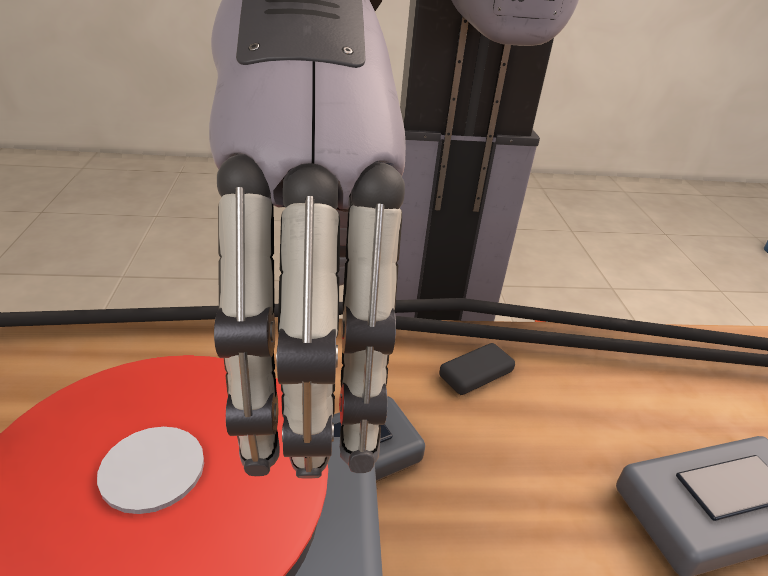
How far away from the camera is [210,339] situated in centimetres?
61.9

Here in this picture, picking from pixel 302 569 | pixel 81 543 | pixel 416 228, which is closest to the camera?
pixel 81 543

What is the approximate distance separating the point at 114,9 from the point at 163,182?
76.3 cm

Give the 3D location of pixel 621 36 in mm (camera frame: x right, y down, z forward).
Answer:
(1135, -1202, 2669)

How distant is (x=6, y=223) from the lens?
2185 millimetres

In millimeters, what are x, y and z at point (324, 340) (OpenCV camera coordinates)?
(-14, 12, 132)

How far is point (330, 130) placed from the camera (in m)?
0.138

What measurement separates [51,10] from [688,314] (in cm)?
290.3

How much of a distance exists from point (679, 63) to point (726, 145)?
58.9 centimetres

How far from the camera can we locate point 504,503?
477 millimetres

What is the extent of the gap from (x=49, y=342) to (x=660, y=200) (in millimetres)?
2932

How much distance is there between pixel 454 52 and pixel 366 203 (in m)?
0.850

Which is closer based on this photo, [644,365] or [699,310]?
[644,365]

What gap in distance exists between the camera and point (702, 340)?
0.658 m

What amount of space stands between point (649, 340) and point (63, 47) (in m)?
2.801

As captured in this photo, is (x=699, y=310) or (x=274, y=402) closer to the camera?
(x=274, y=402)

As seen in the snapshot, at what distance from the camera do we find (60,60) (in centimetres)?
255.1

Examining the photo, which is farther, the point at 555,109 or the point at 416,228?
the point at 555,109

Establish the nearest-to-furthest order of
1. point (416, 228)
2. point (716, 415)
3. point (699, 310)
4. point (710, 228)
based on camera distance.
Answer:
point (716, 415) → point (416, 228) → point (699, 310) → point (710, 228)

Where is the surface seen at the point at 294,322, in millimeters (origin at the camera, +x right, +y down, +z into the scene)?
(-21, 8, 132)

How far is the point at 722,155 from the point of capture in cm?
306.7

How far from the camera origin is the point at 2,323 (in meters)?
0.583

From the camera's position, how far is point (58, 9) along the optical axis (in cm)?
243.4
